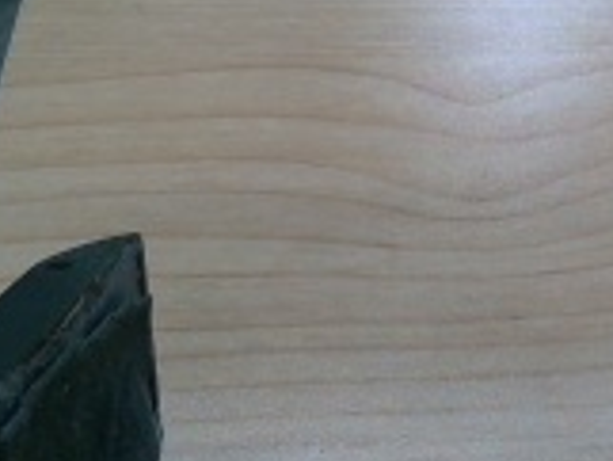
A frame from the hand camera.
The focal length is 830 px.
the point at (611, 394) distance from lens: 0.120 m
the point at (439, 131) distance from lens: 0.156 m
the point at (588, 9) distance from lens: 0.177 m
the point at (59, 318) distance from lens: 0.078 m
the point at (241, 413) distance from lens: 0.121 m
